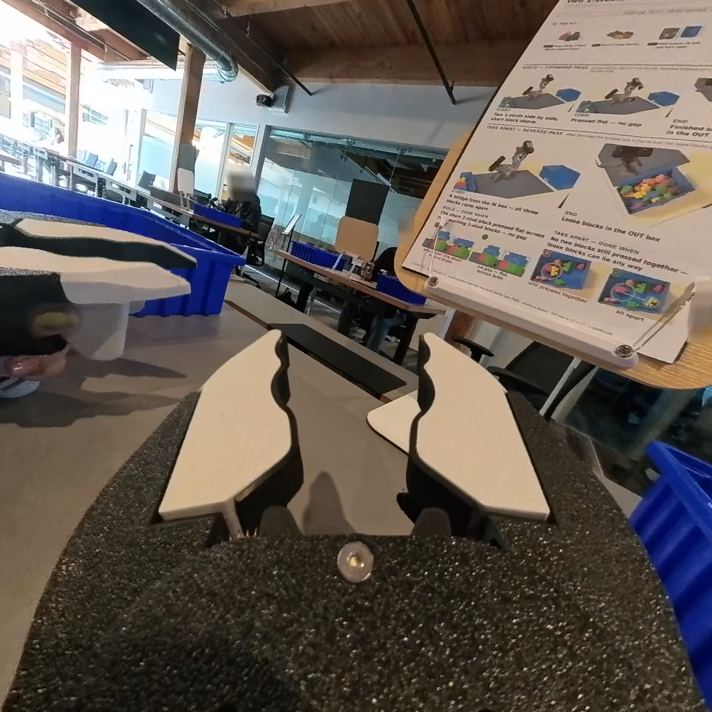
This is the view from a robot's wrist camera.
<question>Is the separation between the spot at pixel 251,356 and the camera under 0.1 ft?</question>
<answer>No.</answer>
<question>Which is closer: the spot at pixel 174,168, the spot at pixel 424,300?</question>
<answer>spot at pixel 424,300</answer>
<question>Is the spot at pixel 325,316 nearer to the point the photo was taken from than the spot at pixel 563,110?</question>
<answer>No.</answer>
